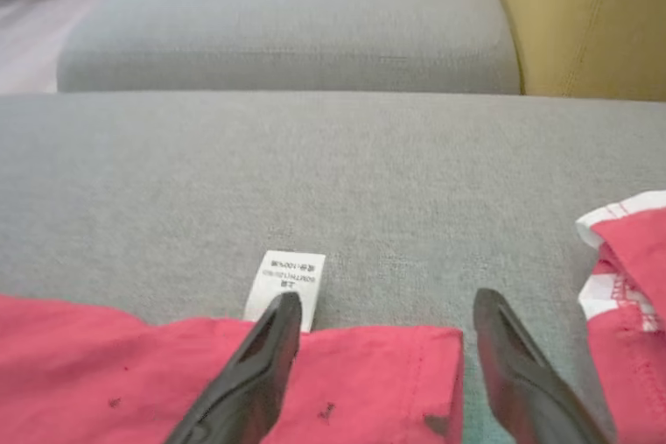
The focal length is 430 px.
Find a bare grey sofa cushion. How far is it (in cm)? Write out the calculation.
Location: (298, 2)
Edge pixels: (101, 2), (501, 4)
Span in the image = sqrt((501 - 101)^2 + (4 - 2)^2) = 400 px
Actual span: about 51.0 cm
Depth = focal length * actual span / span in the image = 430 * 51.0 / 400 = 54.8 cm
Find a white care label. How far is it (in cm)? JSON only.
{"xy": [287, 273], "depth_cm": 18.4}
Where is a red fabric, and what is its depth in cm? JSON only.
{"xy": [3, 400], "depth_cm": 14.7}
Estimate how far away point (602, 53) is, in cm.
41.2
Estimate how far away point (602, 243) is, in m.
0.177
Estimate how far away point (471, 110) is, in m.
0.306
